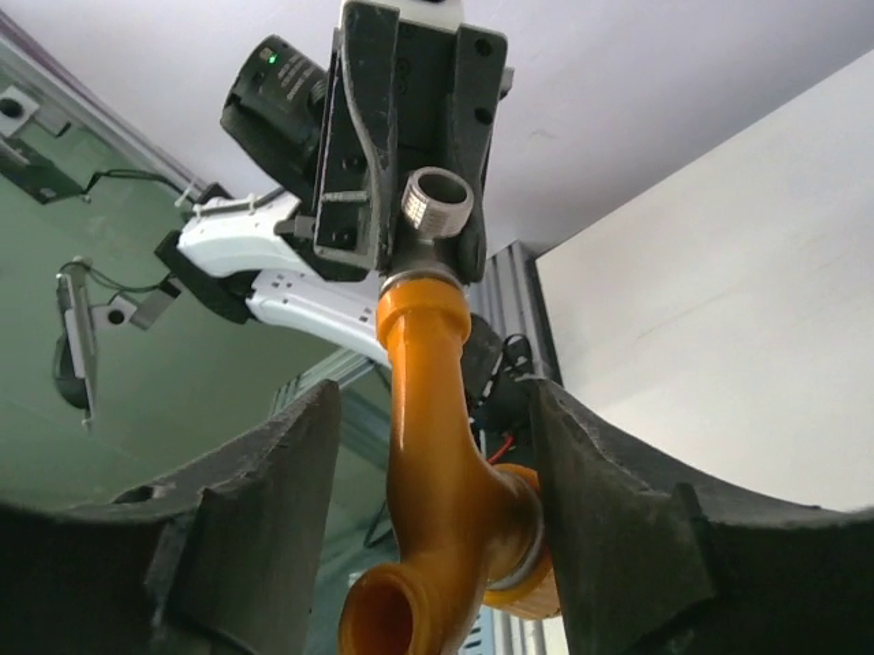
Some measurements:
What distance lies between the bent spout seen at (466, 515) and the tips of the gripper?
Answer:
It's 1.8 in.
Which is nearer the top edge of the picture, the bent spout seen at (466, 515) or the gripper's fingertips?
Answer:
The gripper's fingertips are closer to the top edge than the bent spout seen at (466, 515).
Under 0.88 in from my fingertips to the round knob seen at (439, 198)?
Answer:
no
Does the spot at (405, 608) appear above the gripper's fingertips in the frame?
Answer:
No.
